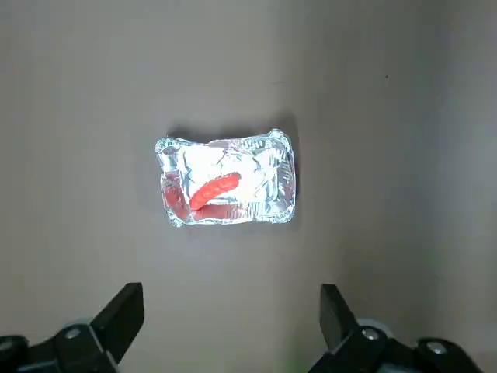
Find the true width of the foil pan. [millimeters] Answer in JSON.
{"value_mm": 145}
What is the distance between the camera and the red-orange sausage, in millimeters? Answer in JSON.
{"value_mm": 532}
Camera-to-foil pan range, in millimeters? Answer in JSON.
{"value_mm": 540}
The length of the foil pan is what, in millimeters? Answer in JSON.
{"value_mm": 228}
